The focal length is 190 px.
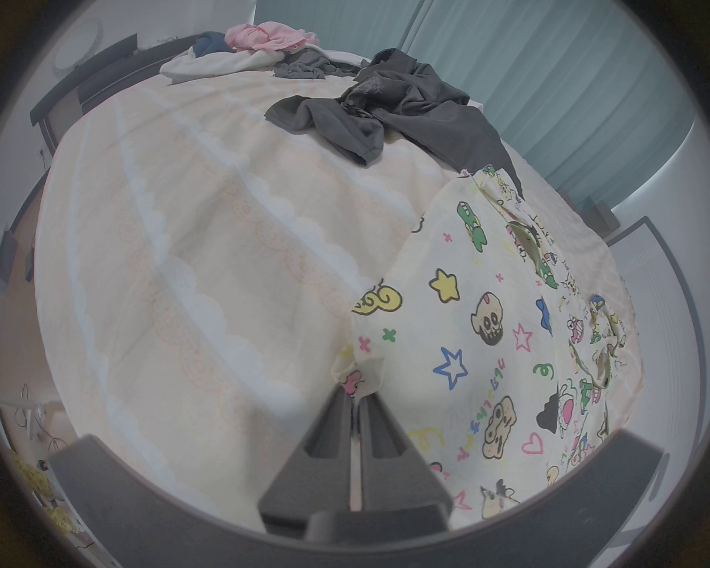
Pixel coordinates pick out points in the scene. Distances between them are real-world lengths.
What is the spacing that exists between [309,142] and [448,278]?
173 mm

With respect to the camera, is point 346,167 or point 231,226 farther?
point 346,167

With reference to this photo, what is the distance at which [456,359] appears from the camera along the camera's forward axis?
3.87 inches

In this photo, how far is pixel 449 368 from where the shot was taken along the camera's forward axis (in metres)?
0.095

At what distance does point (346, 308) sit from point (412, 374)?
0.160 ft

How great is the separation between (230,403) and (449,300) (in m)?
0.129

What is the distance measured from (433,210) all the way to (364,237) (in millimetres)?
57

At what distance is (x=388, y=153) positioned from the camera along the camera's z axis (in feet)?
0.585

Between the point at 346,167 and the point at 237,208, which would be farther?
the point at 346,167

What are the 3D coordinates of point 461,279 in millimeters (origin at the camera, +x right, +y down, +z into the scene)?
(71, -3, 118)

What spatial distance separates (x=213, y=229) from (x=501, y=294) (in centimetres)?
21.4

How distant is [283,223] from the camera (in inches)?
4.50

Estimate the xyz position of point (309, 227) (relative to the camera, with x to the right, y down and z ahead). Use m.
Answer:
(-0.029, -0.036, 0.119)

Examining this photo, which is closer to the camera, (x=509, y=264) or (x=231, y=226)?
(x=231, y=226)

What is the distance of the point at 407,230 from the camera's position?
13.9 centimetres

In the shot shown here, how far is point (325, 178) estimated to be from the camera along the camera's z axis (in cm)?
14.1

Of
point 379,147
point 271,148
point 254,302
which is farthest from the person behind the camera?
point 379,147

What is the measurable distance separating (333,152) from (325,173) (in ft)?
0.123

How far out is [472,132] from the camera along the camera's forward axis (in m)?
0.188

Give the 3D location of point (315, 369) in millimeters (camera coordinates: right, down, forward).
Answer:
(-18, 41, 86)

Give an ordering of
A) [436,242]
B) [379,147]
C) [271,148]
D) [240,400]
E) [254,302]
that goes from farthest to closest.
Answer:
[379,147] → [271,148] → [436,242] → [254,302] → [240,400]

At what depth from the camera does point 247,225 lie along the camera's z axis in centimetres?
10.6

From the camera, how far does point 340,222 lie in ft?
0.415
